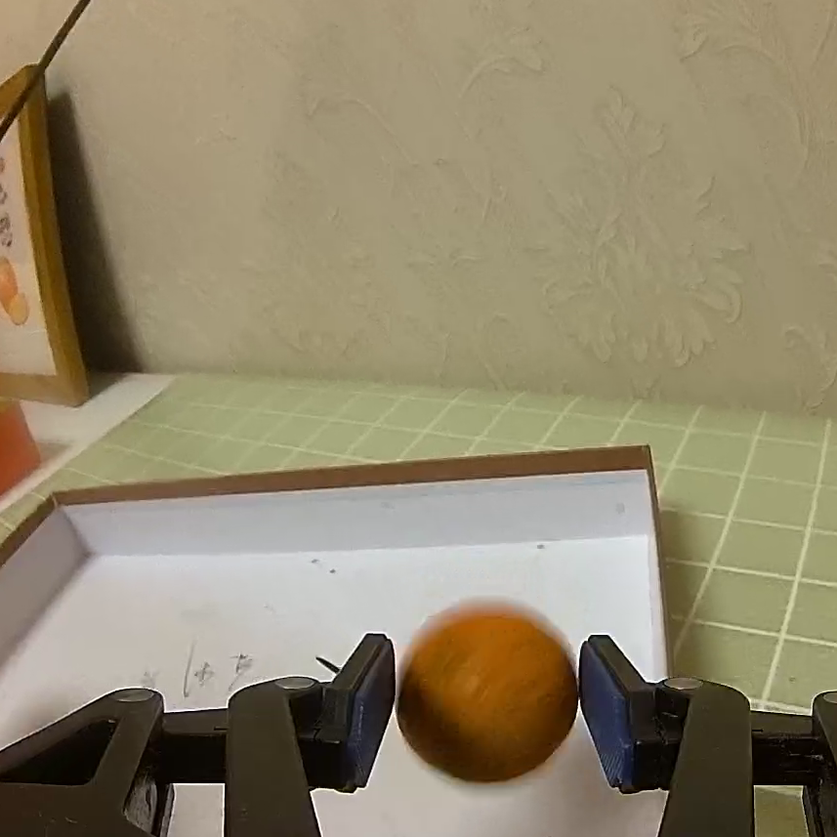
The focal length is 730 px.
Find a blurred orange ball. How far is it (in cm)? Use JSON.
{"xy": [484, 690], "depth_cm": 12.2}
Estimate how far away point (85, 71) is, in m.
0.526
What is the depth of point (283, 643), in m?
0.294
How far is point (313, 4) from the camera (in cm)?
40.8
